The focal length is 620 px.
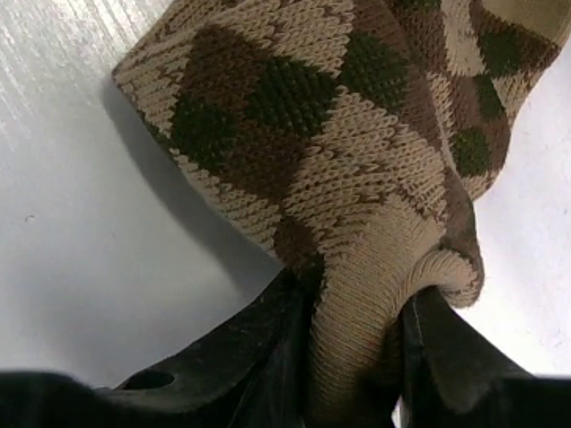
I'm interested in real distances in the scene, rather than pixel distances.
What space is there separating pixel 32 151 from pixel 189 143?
4.0cm

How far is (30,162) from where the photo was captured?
0.448 ft

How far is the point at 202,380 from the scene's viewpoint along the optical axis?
0.257ft

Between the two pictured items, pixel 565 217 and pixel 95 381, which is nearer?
pixel 95 381

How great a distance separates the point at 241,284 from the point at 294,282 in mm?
36

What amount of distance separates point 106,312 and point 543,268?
13.0cm

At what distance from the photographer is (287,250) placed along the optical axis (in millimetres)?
116

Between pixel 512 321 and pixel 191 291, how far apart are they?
0.101 m

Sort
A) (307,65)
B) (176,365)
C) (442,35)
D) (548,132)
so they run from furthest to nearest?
1. (548,132)
2. (442,35)
3. (307,65)
4. (176,365)

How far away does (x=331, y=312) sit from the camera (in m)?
0.107

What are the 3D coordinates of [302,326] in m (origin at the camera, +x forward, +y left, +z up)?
(0.116, -0.003, -0.021)

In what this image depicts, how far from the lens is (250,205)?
116mm

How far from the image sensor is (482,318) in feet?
0.603

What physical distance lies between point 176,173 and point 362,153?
0.055 meters

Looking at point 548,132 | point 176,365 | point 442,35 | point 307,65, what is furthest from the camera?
point 548,132

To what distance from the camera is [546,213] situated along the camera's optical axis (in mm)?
188

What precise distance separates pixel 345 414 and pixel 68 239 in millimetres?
71

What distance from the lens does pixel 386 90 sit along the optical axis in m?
0.108

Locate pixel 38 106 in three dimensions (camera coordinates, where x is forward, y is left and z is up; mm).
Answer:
(136, 50, 22)

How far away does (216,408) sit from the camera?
67mm

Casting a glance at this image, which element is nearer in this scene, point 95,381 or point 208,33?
point 208,33

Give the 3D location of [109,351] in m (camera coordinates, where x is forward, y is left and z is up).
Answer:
(0.147, 0.039, -0.031)

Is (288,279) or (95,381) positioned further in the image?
(95,381)
